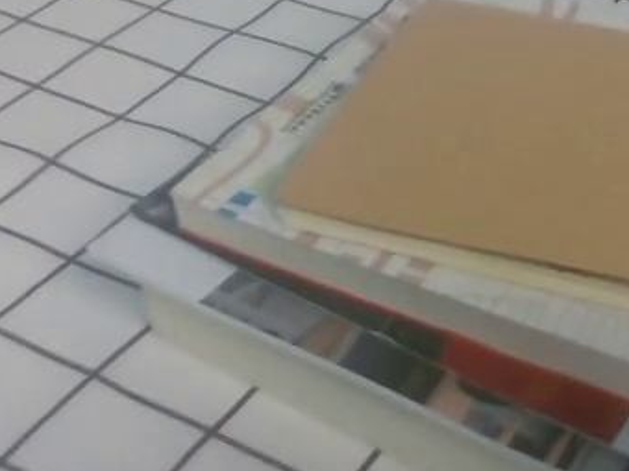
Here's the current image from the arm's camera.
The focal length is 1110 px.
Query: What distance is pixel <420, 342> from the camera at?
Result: 308 mm.
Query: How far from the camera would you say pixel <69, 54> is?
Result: 508 mm.
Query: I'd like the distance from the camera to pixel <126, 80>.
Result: 488 mm.
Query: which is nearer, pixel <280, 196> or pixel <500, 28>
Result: Pixel <280, 196>.
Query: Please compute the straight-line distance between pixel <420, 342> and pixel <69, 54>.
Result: 265 mm.
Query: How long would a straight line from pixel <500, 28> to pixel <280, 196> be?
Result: 120 mm.
